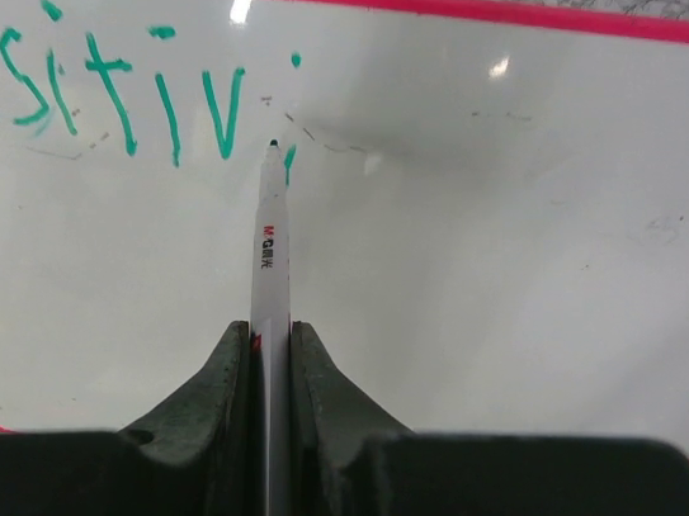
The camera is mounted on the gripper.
Estimate the distance between the camera and pixel (443, 218).
A: 10.7 cm B: 22.2 cm
B
From where the camera sits, does pixel (216, 465) lie nearer than pixel (225, 178)?
A: No B: Yes
B
From the camera, how far is pixel (344, 119)?
A: 7.7 cm B: 12.4 cm C: 19.9 cm D: 32.0 cm
C
Measure pixel (216, 465) to pixel (133, 200), straight line.
A: 27.5 cm B: 12.4 cm C: 8.3 cm D: 18.4 cm
D
Is pixel (471, 241) or is pixel (262, 89) the farther one from the camera?
A: pixel (262, 89) B: pixel (471, 241)
B
Estimate depth: pixel (133, 200).
A: 22.4 cm B: 47.0 cm C: 15.5 cm D: 32.5 cm
A
Could you tell me how far apart pixel (225, 178) and pixel (443, 218) really are?
A: 2.8 cm B: 4.9 cm C: 8.8 cm
C
